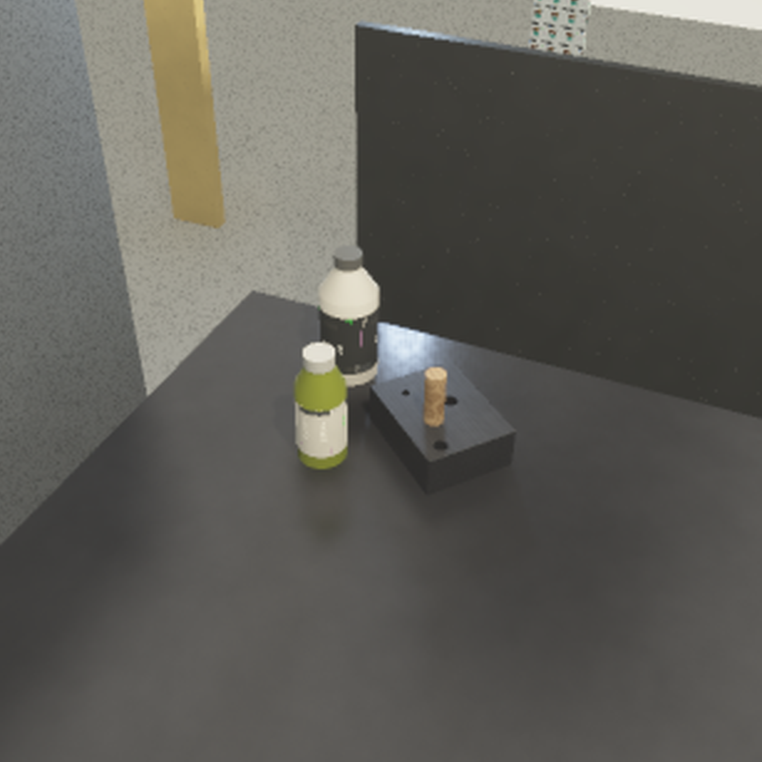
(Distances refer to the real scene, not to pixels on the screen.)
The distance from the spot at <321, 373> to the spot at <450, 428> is 0.138m.
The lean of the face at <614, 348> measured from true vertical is 0°.
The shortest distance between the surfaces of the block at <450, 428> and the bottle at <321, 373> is 0.039m.
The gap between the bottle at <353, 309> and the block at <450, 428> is 0.056m.
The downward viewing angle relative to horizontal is 39°.
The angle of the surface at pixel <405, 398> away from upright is 90°.
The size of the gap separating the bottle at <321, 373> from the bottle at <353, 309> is 0.082m.
